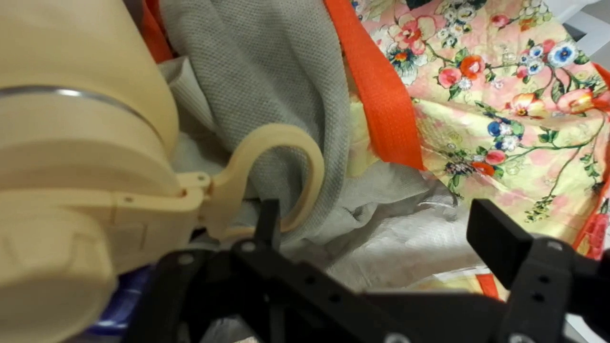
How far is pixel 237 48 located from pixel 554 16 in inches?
9.37

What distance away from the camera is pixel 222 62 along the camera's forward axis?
0.709 feet

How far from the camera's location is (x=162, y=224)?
11.3cm

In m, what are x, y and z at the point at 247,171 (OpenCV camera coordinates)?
(-0.023, 0.000, 0.134)

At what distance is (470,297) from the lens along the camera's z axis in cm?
9.4

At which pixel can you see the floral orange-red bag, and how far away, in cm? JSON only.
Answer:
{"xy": [472, 95], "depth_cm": 30.4}

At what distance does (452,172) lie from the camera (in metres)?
0.289

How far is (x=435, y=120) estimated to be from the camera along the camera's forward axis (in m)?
0.245

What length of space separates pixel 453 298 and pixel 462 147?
0.188 m

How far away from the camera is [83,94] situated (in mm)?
103

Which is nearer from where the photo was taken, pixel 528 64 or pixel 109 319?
pixel 109 319

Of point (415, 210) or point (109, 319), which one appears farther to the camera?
point (415, 210)

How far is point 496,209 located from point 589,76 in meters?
0.227

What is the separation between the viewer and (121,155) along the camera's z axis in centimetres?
9.8

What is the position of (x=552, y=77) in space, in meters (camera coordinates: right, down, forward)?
(0.200, -0.078, 0.287)

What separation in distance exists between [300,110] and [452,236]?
30.3 centimetres

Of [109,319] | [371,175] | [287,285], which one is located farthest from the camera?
[371,175]

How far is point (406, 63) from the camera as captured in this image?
304 millimetres
